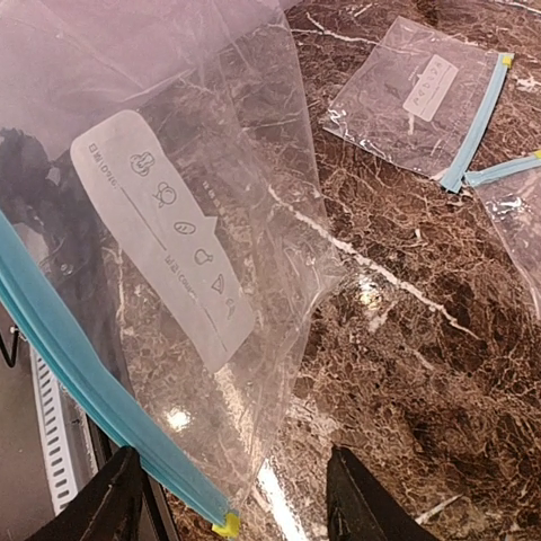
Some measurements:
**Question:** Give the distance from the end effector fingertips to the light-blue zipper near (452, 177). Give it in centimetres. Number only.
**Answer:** 26.8

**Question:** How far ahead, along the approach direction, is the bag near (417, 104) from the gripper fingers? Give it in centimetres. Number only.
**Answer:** 27.5

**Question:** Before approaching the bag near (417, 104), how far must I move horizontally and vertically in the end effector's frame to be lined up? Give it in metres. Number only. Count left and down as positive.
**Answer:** -0.166, -0.094

